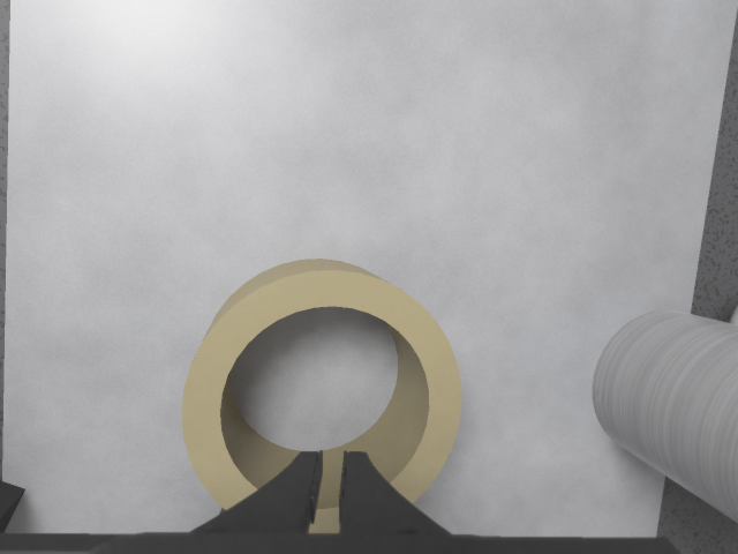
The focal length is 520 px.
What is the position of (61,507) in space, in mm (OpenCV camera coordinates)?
(-130, 98, 222)

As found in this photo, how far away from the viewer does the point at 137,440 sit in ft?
0.739

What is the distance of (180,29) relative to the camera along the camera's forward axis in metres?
0.209

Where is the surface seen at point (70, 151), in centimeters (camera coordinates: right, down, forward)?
(-11.8, -4.9, 20.7)

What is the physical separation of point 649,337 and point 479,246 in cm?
9.0

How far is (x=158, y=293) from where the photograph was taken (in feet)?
0.721

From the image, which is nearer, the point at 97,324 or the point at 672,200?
the point at 97,324

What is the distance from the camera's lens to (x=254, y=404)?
0.233 meters

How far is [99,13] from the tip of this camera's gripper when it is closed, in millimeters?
189

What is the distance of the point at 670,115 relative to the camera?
25.5 centimetres

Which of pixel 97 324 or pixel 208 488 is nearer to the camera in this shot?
pixel 208 488

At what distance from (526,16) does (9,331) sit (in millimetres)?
257

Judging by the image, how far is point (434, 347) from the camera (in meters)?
0.195

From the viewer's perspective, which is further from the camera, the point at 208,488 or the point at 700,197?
the point at 700,197

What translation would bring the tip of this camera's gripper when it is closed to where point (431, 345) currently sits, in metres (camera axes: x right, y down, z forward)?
(0.033, -0.026, 0.049)

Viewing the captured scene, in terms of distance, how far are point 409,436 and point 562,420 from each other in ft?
0.323

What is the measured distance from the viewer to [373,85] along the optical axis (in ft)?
0.743

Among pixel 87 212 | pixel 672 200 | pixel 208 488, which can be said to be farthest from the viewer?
pixel 672 200

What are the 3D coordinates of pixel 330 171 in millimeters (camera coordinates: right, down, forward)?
(-17, -46, 227)

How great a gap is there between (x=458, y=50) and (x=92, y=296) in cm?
18.8

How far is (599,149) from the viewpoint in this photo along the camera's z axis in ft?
0.821

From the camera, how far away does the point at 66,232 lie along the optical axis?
21.0cm

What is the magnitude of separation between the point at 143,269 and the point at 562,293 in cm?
19.2

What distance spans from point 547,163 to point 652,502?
0.623 feet

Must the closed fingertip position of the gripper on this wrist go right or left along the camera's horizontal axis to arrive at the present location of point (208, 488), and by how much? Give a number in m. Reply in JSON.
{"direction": "left", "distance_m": 0.047}

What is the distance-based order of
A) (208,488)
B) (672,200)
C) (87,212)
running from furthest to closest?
(672,200), (87,212), (208,488)
